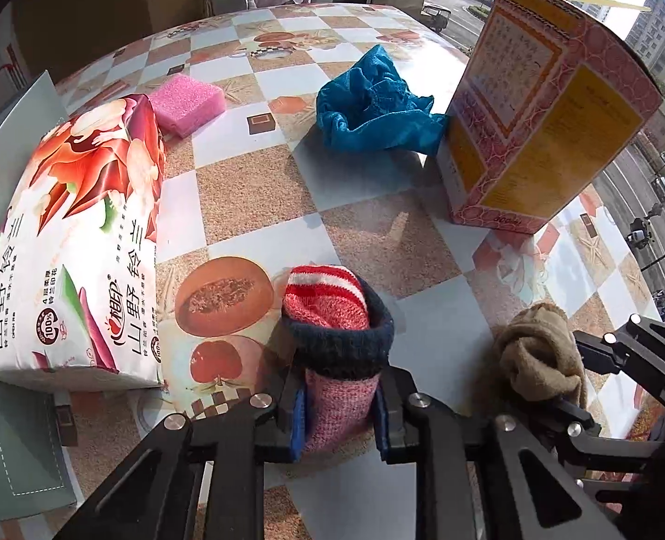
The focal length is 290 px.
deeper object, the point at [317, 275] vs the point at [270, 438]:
The point at [317, 275]
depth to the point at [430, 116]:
6.6 in
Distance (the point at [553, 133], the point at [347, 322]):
5.0 in
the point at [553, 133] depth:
3.6 in
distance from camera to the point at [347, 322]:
3.7 in
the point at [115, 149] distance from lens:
3.7 in
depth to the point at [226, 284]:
5.5 in
